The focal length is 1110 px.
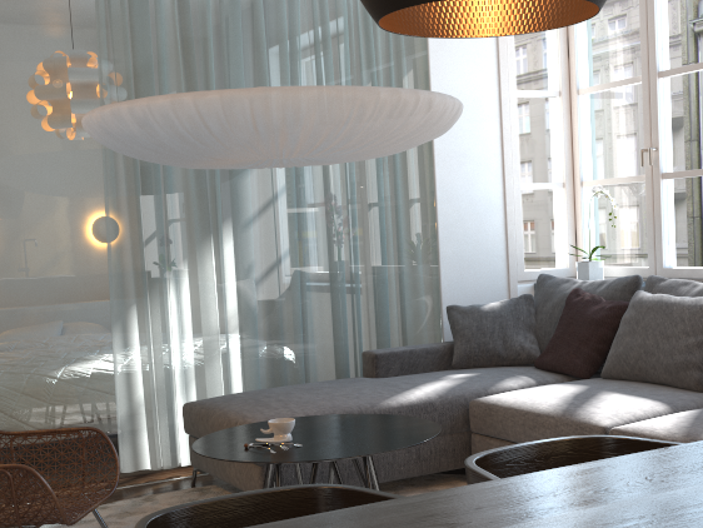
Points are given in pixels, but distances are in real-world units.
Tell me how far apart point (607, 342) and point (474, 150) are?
1598mm

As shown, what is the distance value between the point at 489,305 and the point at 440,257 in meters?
0.50

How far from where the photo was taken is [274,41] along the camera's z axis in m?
5.68

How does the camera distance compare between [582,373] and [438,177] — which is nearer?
[582,373]

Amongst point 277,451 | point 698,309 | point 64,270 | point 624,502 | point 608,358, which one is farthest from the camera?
point 64,270

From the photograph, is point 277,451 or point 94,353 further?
point 94,353

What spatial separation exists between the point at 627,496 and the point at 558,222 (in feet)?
138

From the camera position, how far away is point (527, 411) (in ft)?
14.5

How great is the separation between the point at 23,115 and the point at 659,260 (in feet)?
10.7

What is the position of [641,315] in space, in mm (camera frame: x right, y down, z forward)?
(1286, 229, 4831)

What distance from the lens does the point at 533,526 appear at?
1.72 meters

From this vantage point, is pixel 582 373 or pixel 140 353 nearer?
pixel 582 373

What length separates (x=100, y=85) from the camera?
5.30m

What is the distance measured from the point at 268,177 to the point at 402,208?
2.56 ft

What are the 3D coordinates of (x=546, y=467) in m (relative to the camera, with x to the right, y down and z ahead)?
(0.43, 0.45, 2.42)

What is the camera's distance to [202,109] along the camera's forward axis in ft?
12.3

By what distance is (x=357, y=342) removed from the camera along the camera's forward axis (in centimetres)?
588

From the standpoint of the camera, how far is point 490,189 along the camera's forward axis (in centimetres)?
625

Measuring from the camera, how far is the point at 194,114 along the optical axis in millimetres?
3771

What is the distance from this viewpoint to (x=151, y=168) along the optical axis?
5403 mm

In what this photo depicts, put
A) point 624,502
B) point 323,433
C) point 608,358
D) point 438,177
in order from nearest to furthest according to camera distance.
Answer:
point 624,502 < point 323,433 < point 608,358 < point 438,177

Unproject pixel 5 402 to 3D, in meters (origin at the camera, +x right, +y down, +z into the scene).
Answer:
(-1.56, 0.63, 5.11)

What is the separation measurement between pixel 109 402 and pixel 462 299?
6.59 feet
